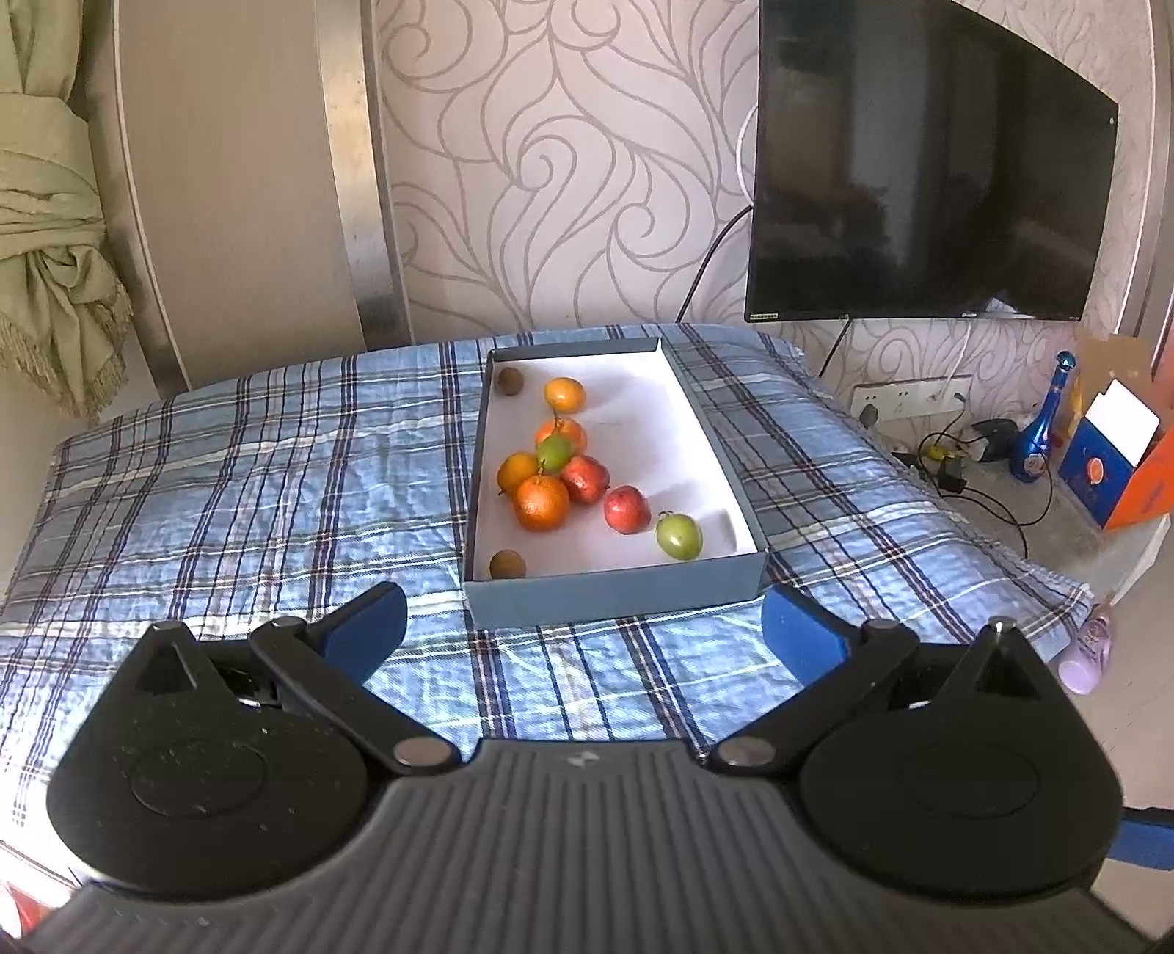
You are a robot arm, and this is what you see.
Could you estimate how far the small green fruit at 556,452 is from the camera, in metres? 0.390 metres
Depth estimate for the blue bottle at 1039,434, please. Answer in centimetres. 88.8 centimetres
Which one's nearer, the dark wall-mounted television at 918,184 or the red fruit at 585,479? the red fruit
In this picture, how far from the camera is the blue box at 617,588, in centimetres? 29.6 centimetres
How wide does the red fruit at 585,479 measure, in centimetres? 3.2 centimetres
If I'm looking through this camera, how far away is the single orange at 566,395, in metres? 0.479 metres
